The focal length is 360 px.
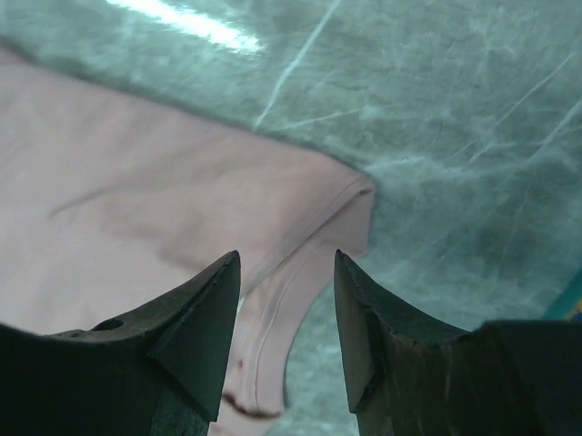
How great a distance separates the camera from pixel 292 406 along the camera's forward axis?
0.242 meters

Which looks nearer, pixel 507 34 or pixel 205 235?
pixel 507 34

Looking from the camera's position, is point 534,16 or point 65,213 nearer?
point 534,16

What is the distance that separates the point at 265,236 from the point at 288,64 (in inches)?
3.39

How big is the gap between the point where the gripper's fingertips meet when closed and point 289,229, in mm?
39

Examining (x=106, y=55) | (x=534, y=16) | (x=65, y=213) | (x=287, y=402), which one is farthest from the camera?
(x=287, y=402)

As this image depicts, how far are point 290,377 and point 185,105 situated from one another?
0.176 m

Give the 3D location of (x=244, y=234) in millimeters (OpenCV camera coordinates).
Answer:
(-29, 10, 193)

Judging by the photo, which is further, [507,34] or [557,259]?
[557,259]

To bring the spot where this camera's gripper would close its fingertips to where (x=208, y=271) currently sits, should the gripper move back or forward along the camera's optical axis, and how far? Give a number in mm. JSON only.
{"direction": "back", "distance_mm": 30}

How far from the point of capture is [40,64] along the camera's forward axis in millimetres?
176

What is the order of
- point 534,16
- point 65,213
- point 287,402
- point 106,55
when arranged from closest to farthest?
point 534,16 < point 106,55 < point 65,213 < point 287,402

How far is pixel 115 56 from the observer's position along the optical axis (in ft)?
0.562

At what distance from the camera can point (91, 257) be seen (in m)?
0.211

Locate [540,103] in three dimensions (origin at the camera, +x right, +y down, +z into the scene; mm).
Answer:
(111, -52, 162)

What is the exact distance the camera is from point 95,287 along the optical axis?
0.716 feet

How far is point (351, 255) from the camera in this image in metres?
0.195

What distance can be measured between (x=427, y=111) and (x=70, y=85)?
17.5cm

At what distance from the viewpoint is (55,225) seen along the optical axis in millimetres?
206

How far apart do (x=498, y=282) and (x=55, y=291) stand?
265mm

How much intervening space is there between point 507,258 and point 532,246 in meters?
0.013

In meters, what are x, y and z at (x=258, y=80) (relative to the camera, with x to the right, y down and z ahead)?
(-0.019, -0.065, 0.170)

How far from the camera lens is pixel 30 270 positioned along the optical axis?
217mm

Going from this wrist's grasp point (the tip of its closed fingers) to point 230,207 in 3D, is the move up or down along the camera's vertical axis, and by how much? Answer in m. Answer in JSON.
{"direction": "up", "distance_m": 0.023}

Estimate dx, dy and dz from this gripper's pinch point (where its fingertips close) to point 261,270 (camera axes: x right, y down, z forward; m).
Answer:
(-0.015, 0.012, 0.050)

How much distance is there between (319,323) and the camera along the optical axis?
0.704ft

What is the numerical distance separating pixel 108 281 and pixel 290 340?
0.116 metres
